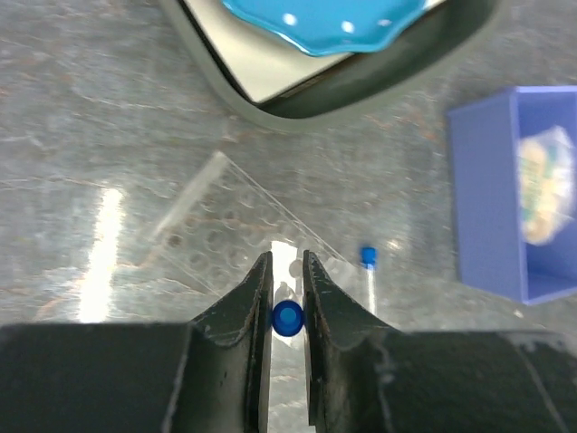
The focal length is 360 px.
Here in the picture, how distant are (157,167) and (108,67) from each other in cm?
7.3

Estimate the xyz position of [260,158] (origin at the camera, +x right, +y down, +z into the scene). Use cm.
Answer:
(-2.2, -4.5, 27.5)

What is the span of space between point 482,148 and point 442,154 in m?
0.041

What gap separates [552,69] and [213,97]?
36.0 cm

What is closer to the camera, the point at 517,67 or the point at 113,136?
the point at 113,136

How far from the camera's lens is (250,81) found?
232 millimetres

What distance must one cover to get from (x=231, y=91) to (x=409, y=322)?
254 millimetres

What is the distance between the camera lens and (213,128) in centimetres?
26.3

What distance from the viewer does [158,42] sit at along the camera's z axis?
249mm

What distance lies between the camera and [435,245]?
33.1 centimetres

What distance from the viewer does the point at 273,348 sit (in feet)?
0.935

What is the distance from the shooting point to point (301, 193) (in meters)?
0.287

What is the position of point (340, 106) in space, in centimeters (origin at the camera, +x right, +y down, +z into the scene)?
(4.1, -8.7, 28.2)

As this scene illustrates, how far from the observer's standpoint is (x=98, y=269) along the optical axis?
9.57 inches

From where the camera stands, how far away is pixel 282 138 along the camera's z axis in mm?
280

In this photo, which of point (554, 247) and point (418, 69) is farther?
point (554, 247)

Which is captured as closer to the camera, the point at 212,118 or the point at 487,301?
the point at 212,118

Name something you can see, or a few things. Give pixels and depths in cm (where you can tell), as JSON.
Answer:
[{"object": "clear rack", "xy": [210, 229]}, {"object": "table", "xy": [81, 135], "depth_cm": 23.7}, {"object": "blue-capped tube", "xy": [288, 319], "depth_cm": 13.0}]
